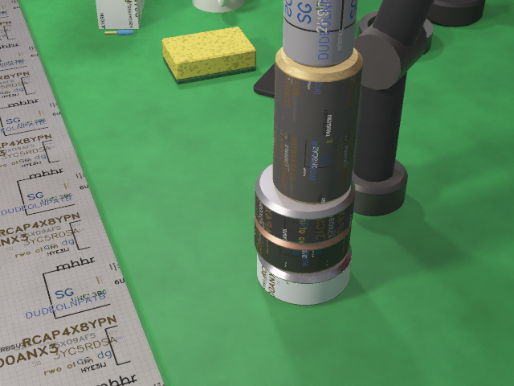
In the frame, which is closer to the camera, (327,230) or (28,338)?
(327,230)

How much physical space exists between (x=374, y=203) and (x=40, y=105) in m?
1.67

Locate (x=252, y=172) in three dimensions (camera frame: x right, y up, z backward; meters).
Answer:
(-0.005, 0.022, -0.895)

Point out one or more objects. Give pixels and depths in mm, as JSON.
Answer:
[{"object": "sponge", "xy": [209, 55], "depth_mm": 1033}]

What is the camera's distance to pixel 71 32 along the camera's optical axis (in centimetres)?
114.4

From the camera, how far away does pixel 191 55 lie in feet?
3.38

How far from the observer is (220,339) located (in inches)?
27.88

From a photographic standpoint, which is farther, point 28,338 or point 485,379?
point 28,338

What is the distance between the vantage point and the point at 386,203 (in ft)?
2.71

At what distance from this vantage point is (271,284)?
2.415 ft

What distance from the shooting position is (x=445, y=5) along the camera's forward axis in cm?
114.7

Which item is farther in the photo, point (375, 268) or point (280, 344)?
point (375, 268)

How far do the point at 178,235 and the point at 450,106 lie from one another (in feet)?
1.27

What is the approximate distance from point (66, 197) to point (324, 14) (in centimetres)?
150.3

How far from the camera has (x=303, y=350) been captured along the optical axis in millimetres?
700

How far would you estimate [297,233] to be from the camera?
68.7 centimetres

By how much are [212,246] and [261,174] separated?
116 mm

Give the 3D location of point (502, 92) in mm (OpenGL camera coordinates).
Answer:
(301, 124, -1030)
